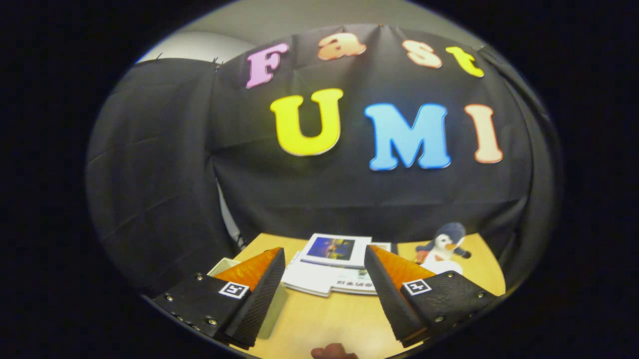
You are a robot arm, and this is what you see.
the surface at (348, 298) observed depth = 39 cm.
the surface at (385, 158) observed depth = 60 cm.
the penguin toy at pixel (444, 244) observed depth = 35 cm.
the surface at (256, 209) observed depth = 85 cm.
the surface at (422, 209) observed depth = 60 cm.
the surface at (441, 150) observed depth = 52 cm.
